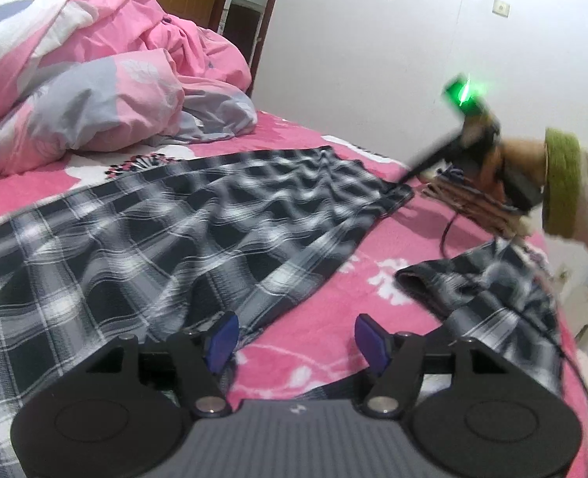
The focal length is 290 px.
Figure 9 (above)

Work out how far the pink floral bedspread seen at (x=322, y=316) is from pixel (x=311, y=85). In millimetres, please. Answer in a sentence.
Measured point to point, the pink floral bedspread seen at (x=322, y=316) and pixel (x=311, y=85) are 1654 mm apart.
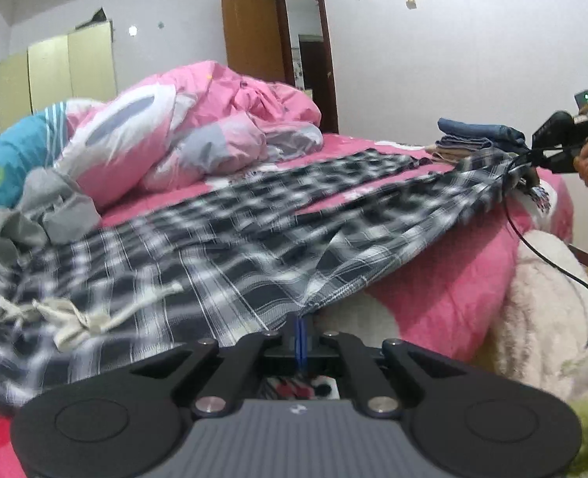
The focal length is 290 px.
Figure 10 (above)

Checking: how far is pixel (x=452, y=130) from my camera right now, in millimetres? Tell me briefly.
The camera sees pixel (x=452, y=130) at a depth of 569 mm.
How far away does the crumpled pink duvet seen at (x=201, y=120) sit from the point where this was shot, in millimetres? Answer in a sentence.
The depth of the crumpled pink duvet seen at (x=201, y=120) is 780 mm.
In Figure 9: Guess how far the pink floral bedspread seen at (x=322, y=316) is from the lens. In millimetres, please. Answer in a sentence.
The camera depth at the pink floral bedspread seen at (x=322, y=316) is 175 mm.
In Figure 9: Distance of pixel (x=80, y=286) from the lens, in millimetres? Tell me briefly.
The camera depth at pixel (x=80, y=286) is 144 mm.
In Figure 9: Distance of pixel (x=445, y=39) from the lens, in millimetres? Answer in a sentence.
Relative to the camera, pixel (x=445, y=39) sits at a depth of 1011 mm.
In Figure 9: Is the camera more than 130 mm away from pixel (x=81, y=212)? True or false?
true
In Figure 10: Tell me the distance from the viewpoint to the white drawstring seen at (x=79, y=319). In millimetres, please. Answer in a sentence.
The estimated depth of the white drawstring seen at (x=79, y=319) from the camera is 215 mm.
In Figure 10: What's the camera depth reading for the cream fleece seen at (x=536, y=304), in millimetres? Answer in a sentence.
The camera depth at the cream fleece seen at (x=536, y=304) is 247 mm.
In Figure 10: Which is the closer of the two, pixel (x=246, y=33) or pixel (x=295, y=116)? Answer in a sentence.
In the comparison between pixel (x=246, y=33) and pixel (x=295, y=116), the closer to the camera is pixel (x=295, y=116).
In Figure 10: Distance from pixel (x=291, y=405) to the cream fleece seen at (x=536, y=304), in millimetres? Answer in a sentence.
distance from the cream fleece seen at (x=536, y=304) to pixel (x=291, y=405) is roughly 344 mm
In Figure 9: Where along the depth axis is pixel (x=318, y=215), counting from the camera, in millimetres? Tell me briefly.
The depth of pixel (x=318, y=215) is 294 mm.
